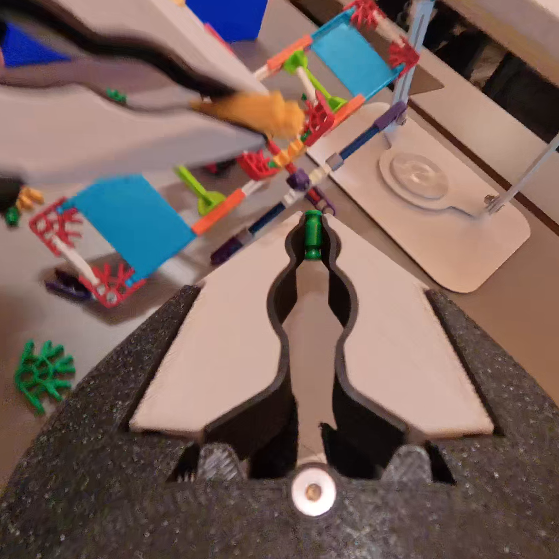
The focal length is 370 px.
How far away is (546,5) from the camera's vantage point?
175 millimetres

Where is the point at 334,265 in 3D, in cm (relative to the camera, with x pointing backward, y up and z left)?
(-10.3, 0.4, -1.6)

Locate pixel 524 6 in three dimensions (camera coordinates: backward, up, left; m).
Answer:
(-0.184, 0.154, -0.138)

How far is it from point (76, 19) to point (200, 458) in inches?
3.84

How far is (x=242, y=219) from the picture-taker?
28.2 centimetres

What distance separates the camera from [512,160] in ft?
1.40

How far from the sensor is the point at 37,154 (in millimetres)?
90

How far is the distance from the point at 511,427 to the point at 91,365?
19.9cm

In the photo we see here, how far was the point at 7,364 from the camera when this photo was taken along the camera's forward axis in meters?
0.20

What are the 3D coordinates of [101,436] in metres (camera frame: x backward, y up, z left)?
(-0.067, -0.026, 0.029)

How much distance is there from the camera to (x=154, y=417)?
69 mm

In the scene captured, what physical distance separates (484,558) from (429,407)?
2.4 cm

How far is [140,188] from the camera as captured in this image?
0.22 metres

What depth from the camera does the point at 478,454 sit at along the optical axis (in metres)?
0.06

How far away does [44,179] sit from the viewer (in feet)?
0.30
